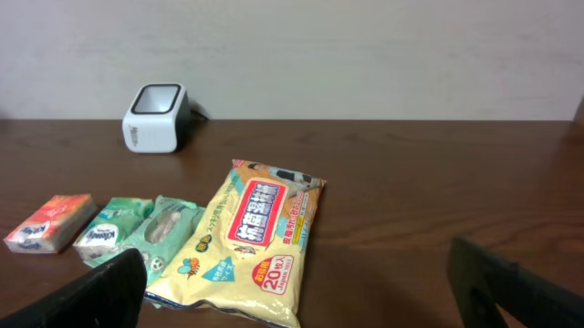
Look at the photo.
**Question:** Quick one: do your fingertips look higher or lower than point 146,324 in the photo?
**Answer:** higher

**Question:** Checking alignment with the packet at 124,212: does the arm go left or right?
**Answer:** left

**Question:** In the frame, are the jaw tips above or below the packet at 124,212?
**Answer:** below

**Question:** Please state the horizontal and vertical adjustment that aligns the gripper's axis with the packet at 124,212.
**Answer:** 179 millimetres left and 110 millimetres down

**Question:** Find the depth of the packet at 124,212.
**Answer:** 318 millimetres

